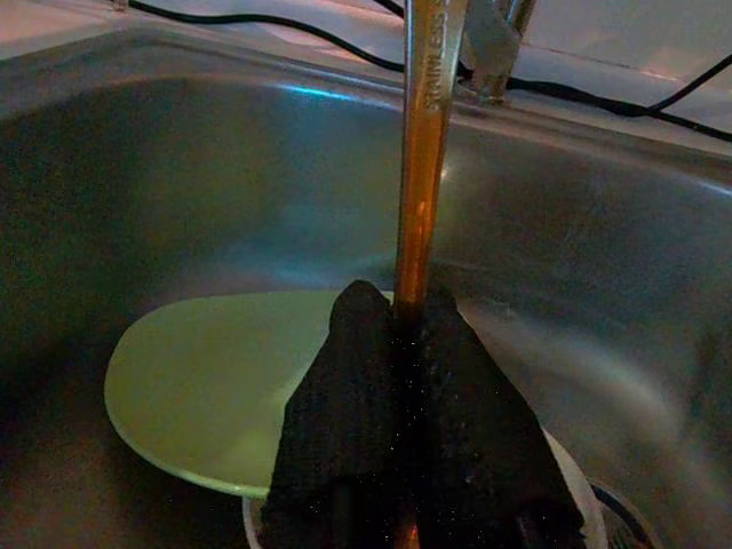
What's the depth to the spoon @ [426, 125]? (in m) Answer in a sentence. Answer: The spoon @ [426, 125] appears at a camera distance of 0.076m.
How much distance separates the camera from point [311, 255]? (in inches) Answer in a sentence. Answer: In camera coordinates, point [311, 255] has a depth of 14.2in.
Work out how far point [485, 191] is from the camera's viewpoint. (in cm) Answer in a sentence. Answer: The distance between the lens and point [485, 191] is 33.5cm.
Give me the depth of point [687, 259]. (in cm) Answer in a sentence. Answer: From the viewpoint of this photo, point [687, 259] is 31.6cm away.
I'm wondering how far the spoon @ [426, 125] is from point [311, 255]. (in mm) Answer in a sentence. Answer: The actual distance between point [311, 255] and the spoon @ [426, 125] is close to 290mm.
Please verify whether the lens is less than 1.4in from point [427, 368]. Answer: nope
